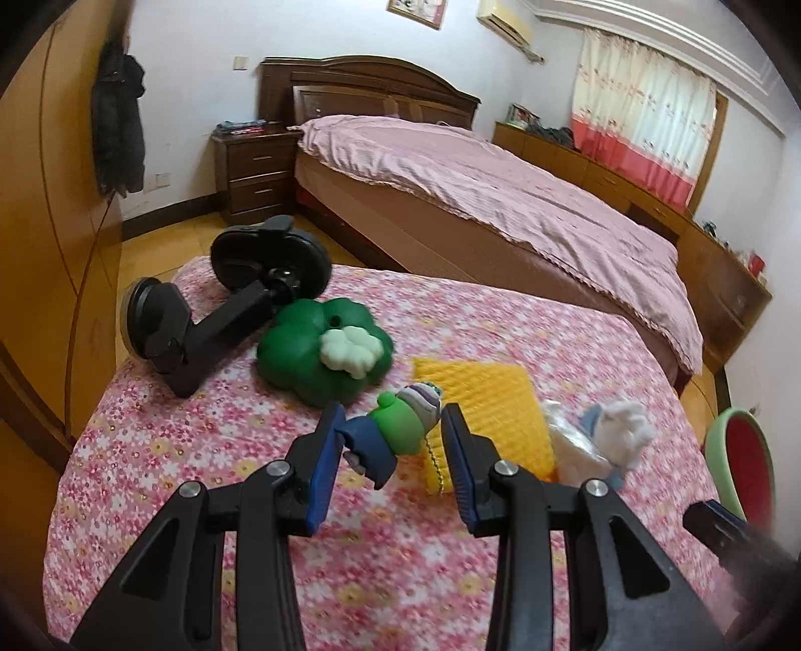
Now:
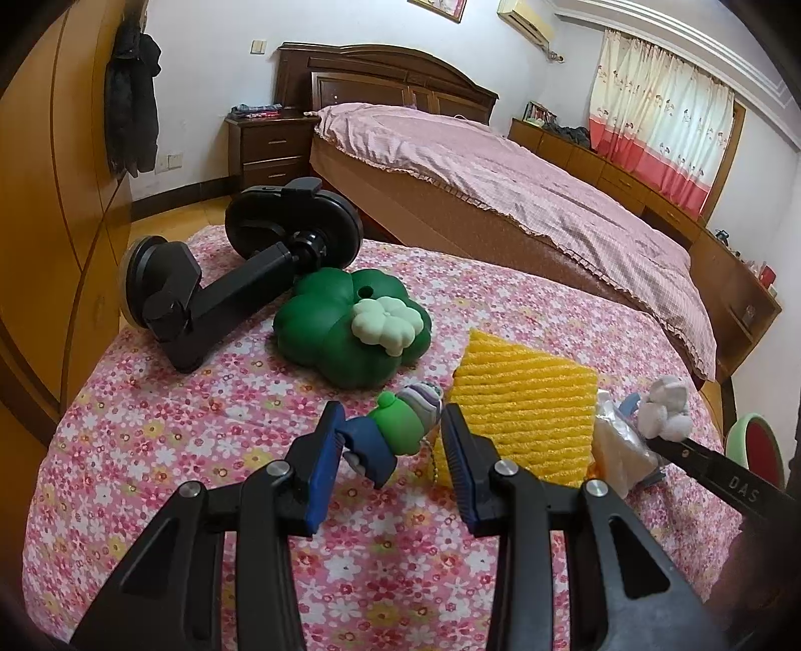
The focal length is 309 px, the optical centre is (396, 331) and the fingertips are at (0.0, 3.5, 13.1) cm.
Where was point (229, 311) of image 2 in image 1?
[217, 344]
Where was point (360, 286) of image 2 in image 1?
[330, 316]
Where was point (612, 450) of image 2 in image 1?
[563, 457]
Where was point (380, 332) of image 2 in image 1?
[342, 360]
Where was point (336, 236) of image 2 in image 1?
[308, 270]
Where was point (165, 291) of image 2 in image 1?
[162, 330]
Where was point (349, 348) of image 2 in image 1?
[318, 373]
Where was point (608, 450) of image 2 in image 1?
[560, 457]
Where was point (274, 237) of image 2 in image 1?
[253, 273]
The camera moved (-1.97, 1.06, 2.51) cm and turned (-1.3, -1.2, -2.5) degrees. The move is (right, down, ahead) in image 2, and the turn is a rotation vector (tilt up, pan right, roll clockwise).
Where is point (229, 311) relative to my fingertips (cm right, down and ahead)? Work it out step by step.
Same point in image 1: (217, 344)
Lens distortion: too large to triangulate
Depth ≈ 15.1 cm
Right of the camera ≈ -9.2 cm
Down from the camera ≈ -1.1 cm
From the fingertips = (right, down, depth) - fingertips = (-9.2, -1.1, 15.1) - (0.0, 3.5, 13.1) = (-9.2, -4.6, 2.0) cm
Is that point where the fingertips would close? no
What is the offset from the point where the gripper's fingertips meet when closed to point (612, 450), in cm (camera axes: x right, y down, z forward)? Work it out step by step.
Same point in image 1: (563, 457)
Lens distortion: too large to triangulate
Depth ≈ 13.6 cm
Right of the camera ≈ 12.4 cm
Down from the camera ≈ 6.9 cm
From the fingertips = (right, down, depth) - fingertips = (12.4, 6.9, 13.6) - (0.0, 3.5, 13.1) = (12.4, 3.4, 0.5) cm
Is that point where the fingertips would close? no
